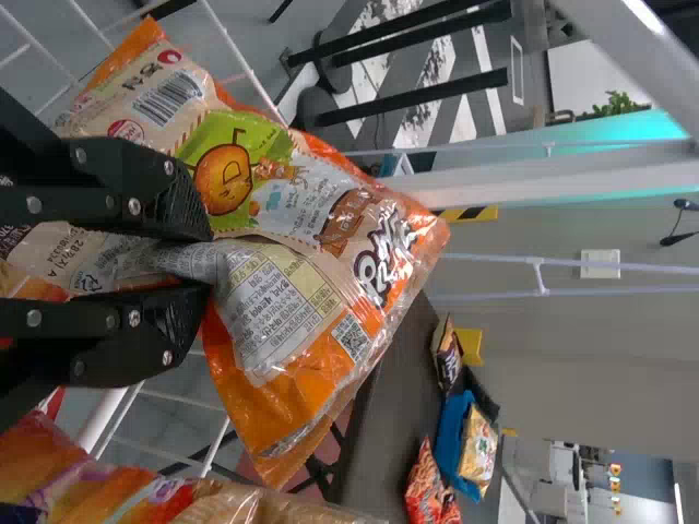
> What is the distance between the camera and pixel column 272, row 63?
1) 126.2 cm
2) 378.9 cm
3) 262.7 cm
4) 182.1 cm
4
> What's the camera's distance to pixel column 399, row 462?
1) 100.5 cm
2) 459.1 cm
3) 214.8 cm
1
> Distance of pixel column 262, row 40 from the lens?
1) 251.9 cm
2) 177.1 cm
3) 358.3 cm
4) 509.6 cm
2
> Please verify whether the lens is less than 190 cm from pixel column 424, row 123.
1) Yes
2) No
2
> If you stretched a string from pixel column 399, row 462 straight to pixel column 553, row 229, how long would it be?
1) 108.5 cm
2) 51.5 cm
1
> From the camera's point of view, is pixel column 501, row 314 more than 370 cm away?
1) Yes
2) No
2
